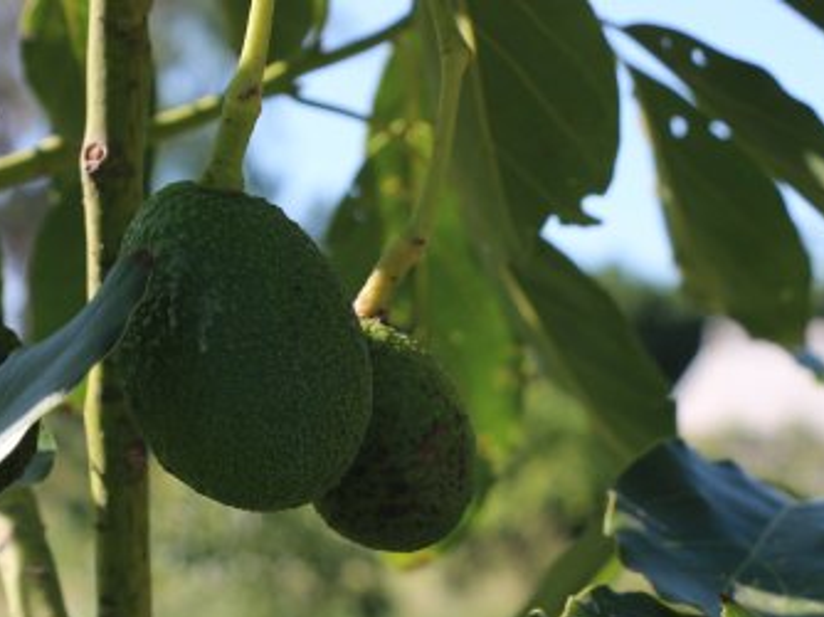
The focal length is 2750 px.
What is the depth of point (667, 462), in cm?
102.1
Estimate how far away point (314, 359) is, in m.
0.817
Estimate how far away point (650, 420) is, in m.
1.219
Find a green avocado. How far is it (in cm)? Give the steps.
Location: (243, 351)
Edge pixels: (191, 183), (289, 507)
Size in the image = √((289 - 191)² + (507 - 183)²) = 338 px
Physical size ≈ 10.0 cm
Distance from the camera = focal length × physical size / size in the image = 2750 × 10.0 / 338 = 81.4 cm
